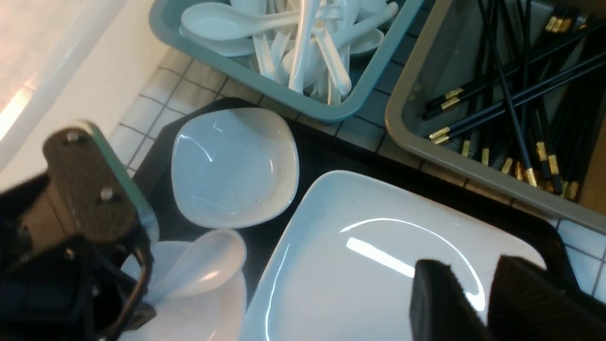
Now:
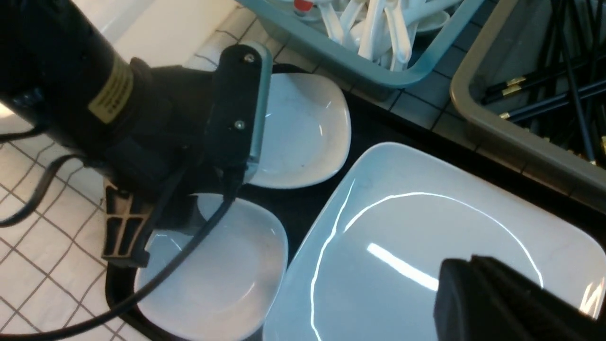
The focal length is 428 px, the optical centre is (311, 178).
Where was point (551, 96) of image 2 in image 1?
[488, 105]
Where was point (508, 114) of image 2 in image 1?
[449, 129]
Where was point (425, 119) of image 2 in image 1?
[370, 140]
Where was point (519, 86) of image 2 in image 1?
[457, 98]
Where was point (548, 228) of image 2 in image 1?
[493, 239]
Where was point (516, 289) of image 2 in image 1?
on the gripper
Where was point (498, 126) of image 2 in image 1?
[432, 152]
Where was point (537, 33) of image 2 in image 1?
[471, 42]
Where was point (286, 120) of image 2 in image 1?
[235, 156]
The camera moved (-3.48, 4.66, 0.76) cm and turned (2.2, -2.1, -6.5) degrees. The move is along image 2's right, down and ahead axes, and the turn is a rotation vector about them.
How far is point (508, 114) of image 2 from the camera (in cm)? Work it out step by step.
Match in image 1: (449, 129)
Lens distortion: small
With the camera's turn undone = (449, 129) rotated by (-2.2, 2.1, 6.5) degrees = (470, 162)
Parallax in y = 162 - 114 = 48 px
Pixels from centre = 162 - 178 = -16 px
Depth = (focal length * move down - pixels from centre * move ahead) / parallax = (428 * 4.66 - (-16) * 0.76) / 48 = (1994.48 - (-12.16)) / 48 = 2006.64 / 48 = 41.8 cm
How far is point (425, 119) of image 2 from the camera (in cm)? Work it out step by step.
Match in image 1: (370, 140)
Lens distortion: small
With the camera's turn undone = (370, 140) rotated by (-2.2, 2.1, 6.5) degrees = (389, 164)
Parallax in y = 164 - 119 = 45 px
Pixels from centre = 164 - 178 = -14 px
Depth = (focal length * move down - pixels from centre * move ahead) / parallax = (428 * 4.66 - (-14) * 0.76) / 45 = (1994.48 - (-10.64)) / 45 = 2005.12 / 45 = 44.6 cm
